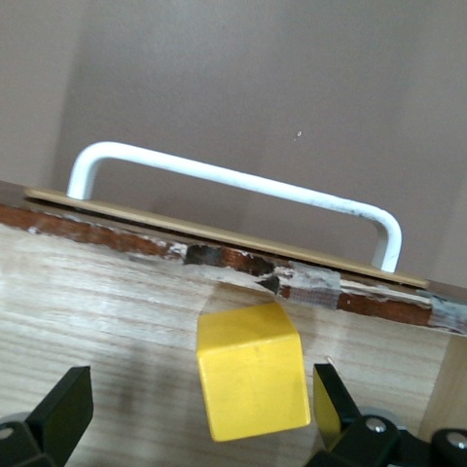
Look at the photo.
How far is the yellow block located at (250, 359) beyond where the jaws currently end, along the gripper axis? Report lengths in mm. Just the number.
8
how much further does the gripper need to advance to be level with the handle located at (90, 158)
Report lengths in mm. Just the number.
24
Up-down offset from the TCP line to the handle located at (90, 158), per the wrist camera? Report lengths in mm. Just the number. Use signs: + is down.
-94
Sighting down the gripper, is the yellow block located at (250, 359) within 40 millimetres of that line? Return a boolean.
true
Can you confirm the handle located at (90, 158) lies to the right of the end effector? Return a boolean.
false
